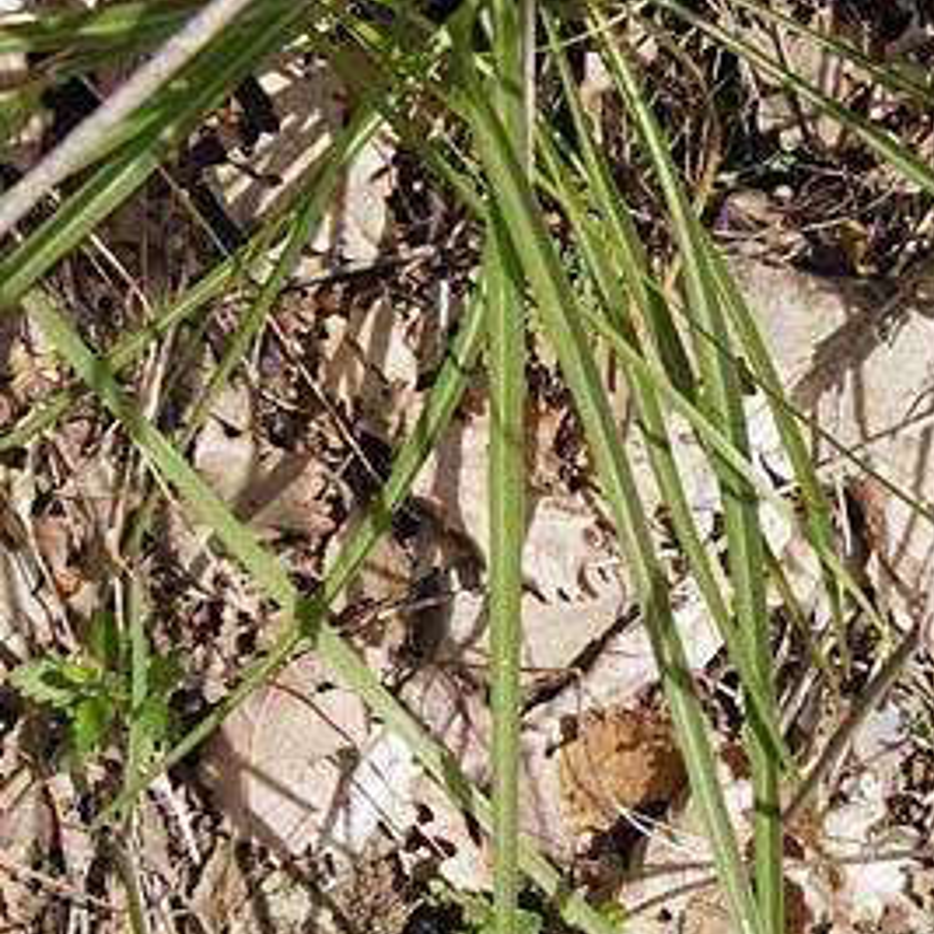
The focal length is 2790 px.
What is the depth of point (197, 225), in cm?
86.2
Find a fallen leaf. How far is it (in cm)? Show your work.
Location: (306, 764)
Edges: (222, 725), (411, 813)
Size in pixels = √((411 - 222)² + (813 - 725)²) = 208 px
Physical size ≈ 6.5 cm
Distance = focal length · physical size / size in pixels = 2790 · 6.5 / 208 = 87.2 cm
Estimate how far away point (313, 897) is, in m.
0.88
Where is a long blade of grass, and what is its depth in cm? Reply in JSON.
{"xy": [645, 599], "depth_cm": 70.9}
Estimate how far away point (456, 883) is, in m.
0.89
